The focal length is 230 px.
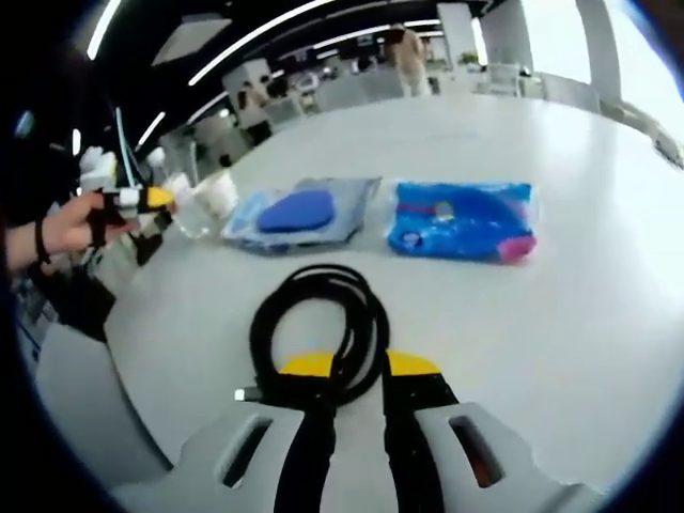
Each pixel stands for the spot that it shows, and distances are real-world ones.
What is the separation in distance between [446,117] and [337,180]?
37.5 cm

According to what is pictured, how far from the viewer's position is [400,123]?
0.464 meters

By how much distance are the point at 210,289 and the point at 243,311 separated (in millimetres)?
76

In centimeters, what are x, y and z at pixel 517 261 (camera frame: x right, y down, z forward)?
(12.8, 0.8, 14.1)

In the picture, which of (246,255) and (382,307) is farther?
(246,255)

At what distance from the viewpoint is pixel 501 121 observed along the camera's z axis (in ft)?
1.207

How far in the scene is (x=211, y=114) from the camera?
2990 millimetres

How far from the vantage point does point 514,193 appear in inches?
6.03

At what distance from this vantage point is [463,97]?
0.622 meters

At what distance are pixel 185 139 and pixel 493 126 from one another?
4.857 meters

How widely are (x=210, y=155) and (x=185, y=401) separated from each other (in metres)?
4.606

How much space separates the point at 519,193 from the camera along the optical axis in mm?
150

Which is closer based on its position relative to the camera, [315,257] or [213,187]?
[315,257]

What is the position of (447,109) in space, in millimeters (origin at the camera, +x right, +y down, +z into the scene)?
(265, -392, 497)

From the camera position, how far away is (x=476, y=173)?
238mm

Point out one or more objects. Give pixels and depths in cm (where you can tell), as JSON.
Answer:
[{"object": "blue packet", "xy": [463, 219], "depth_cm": 18.0}, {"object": "coiled black cable", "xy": [315, 326]}, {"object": "clear bag", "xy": [354, 212]}]

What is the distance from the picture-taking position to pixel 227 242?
28.5cm
